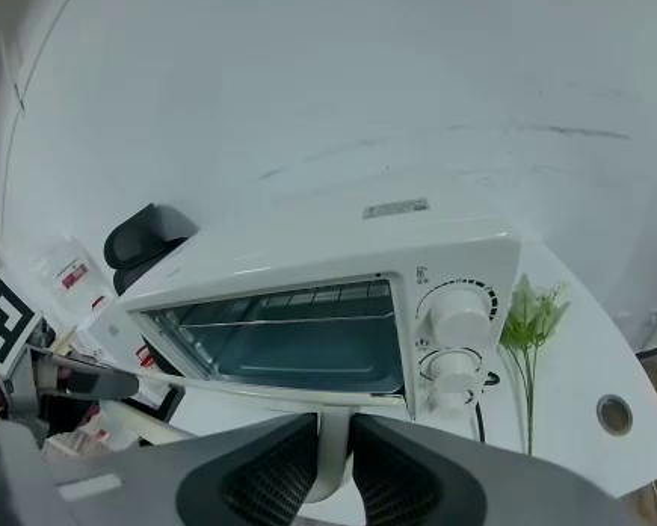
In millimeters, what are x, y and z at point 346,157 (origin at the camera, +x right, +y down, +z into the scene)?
(41, -253, 536)

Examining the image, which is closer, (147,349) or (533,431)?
(533,431)

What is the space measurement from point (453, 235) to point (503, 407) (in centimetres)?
28.6

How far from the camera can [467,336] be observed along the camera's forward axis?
0.122 metres

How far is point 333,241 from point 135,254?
939 mm

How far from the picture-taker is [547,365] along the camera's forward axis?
0.767ft

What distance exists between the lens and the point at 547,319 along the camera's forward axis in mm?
242

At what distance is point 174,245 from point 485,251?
0.831 metres

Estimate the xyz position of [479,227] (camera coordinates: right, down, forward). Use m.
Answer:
(0.085, -0.023, 0.115)

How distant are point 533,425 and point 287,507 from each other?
0.321m

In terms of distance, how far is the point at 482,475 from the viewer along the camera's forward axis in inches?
1.55

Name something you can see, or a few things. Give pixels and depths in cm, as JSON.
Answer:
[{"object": "green sprig", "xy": [532, 321], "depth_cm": 24.9}]

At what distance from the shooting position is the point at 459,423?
0.740ft

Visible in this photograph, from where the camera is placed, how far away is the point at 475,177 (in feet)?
1.576

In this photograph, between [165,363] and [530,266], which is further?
[165,363]

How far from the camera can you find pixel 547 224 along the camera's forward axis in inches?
18.50

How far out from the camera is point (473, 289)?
0.120 meters

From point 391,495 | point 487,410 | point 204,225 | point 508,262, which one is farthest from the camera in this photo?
point 204,225
